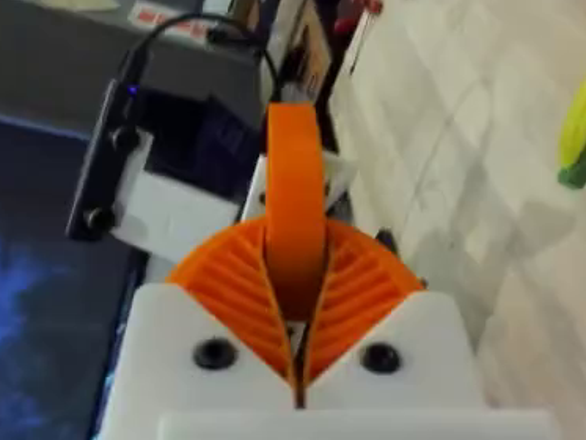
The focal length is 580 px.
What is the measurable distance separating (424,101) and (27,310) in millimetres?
2233

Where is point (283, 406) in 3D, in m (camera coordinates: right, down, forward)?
(-0.002, 0.041, 0.127)

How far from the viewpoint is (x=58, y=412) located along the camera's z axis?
219.8 centimetres

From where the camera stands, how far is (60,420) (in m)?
2.185

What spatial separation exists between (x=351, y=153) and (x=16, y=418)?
193.3cm

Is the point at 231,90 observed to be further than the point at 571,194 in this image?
Yes

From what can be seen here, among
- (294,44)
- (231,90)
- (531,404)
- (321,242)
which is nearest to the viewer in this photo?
(321,242)

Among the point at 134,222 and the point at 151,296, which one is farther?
the point at 134,222

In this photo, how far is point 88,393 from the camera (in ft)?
7.378

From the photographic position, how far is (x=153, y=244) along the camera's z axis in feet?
1.390

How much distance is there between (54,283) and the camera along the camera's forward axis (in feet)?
8.135

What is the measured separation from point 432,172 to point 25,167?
279.6 centimetres

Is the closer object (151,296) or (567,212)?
(151,296)

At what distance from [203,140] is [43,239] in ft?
5.509

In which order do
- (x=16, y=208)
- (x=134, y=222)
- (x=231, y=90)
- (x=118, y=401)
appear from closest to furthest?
1. (x=118, y=401)
2. (x=134, y=222)
3. (x=16, y=208)
4. (x=231, y=90)

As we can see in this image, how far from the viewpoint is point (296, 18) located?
195.9cm

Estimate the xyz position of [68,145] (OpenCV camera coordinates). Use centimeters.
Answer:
(-122.1, -40.7, 309.2)

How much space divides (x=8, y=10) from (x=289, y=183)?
3233 mm

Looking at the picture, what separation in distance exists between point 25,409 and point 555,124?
2286mm

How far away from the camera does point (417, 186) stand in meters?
0.592

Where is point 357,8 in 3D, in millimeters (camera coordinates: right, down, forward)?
(110, -364, 977)

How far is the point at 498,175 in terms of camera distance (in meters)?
0.452

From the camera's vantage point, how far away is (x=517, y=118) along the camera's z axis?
44.4 cm
